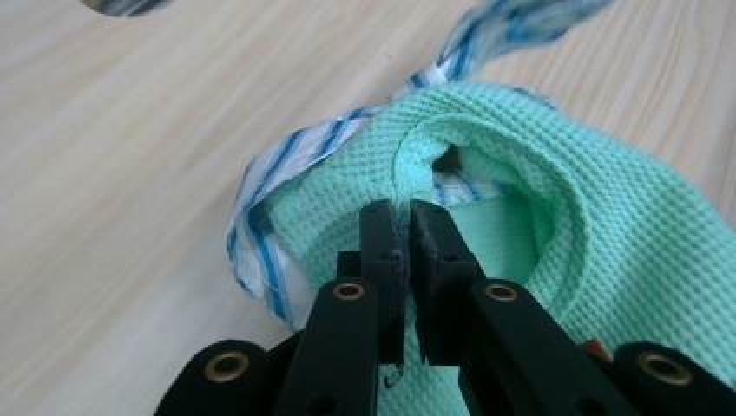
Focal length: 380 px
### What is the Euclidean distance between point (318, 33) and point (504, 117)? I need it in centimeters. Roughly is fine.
11 centimeters

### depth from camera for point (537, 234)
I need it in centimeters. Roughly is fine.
14 centimeters

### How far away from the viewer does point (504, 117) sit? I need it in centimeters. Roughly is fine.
12 centimeters

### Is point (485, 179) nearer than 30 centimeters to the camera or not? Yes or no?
Yes

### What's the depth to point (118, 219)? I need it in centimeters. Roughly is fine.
14 centimeters

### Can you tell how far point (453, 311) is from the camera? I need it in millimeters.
78 millimeters

